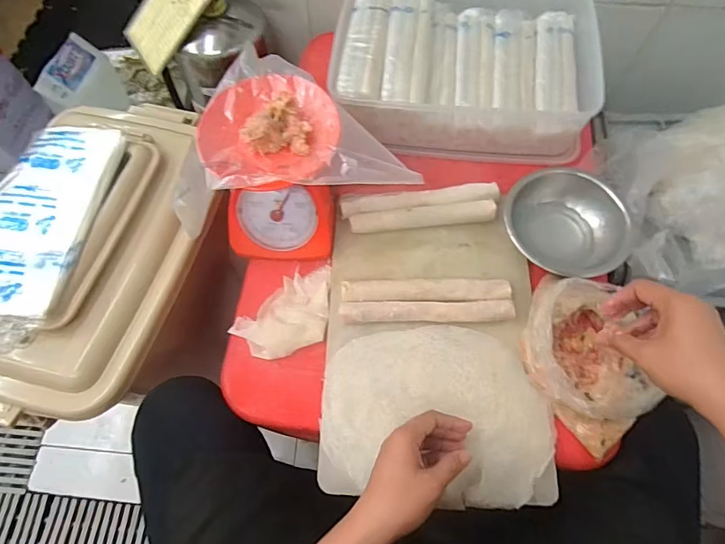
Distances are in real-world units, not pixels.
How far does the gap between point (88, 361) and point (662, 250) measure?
78.3 cm

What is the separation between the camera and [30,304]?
1.667ft

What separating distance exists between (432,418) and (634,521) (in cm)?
24.5

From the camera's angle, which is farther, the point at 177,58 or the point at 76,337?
the point at 177,58

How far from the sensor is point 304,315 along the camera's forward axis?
579 mm

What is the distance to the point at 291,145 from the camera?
0.521m

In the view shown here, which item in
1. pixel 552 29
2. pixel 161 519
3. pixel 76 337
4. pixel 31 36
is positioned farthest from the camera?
pixel 31 36

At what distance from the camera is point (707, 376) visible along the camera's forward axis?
15.02 inches

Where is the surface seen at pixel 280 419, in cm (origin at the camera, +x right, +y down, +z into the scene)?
(-9.9, 17.7, 53.7)

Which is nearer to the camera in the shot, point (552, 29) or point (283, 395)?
point (283, 395)

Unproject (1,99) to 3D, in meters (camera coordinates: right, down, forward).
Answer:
(-1.016, -0.484, 1.215)

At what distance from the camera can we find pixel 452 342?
0.567 m

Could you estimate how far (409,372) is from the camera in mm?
558

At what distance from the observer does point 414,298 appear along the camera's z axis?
568mm

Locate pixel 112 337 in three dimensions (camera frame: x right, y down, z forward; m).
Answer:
(-0.334, 0.087, 0.586)

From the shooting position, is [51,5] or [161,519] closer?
[161,519]

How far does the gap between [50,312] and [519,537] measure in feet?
1.896

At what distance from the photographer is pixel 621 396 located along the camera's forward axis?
490 mm

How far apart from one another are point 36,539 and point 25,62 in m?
1.608

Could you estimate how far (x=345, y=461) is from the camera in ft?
1.661

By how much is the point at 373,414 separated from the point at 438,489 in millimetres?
137

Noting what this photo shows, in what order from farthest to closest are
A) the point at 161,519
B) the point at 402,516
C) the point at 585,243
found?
the point at 585,243
the point at 161,519
the point at 402,516

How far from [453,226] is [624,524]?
38.8 cm
